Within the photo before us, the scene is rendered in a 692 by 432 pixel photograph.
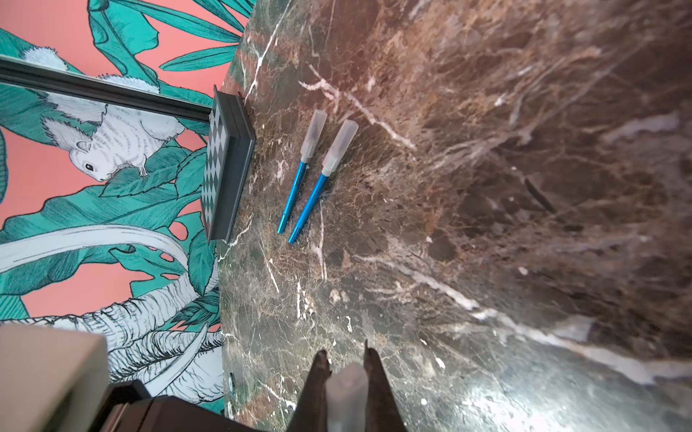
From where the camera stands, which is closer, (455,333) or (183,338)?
(455,333)

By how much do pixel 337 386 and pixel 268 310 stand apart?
0.965 ft

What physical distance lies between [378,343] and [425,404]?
0.140 ft

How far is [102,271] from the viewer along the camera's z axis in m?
0.516

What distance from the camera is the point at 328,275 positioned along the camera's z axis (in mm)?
222

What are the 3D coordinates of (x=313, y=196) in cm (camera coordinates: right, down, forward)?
(-2.6, -2.2, 22.2)

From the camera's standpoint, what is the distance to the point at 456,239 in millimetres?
128

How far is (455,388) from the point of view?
5.13 inches

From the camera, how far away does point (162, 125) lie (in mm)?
606

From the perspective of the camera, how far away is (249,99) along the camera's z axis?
37.6cm

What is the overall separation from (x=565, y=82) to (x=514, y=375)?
0.380 ft

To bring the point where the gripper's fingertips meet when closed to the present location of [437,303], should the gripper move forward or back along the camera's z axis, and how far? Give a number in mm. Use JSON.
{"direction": "forward", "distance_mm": 43}

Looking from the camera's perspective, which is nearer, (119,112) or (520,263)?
(520,263)

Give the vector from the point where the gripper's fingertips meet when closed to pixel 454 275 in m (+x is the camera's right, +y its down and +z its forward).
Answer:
(0.059, -0.024, 0.034)

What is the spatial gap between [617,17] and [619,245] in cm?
7.3

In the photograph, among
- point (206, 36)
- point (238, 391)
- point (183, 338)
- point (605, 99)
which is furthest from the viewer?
point (183, 338)

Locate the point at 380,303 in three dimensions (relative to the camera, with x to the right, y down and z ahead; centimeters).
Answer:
(2.7, 5.4, 17.2)

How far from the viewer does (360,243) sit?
7.37 inches

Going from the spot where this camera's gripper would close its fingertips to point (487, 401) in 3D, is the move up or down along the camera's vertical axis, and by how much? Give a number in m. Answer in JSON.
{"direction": "down", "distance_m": 0.031}

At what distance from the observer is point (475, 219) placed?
120 millimetres

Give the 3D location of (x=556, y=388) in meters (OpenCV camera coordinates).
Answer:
(0.086, 0.062, 0.097)

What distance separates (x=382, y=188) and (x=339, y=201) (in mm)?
49

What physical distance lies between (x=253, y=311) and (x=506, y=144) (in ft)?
1.302

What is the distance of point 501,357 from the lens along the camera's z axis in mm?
113

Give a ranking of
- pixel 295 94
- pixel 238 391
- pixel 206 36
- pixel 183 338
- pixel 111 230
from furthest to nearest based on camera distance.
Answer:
pixel 183 338, pixel 111 230, pixel 238 391, pixel 206 36, pixel 295 94

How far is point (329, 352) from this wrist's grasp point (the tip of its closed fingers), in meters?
0.143
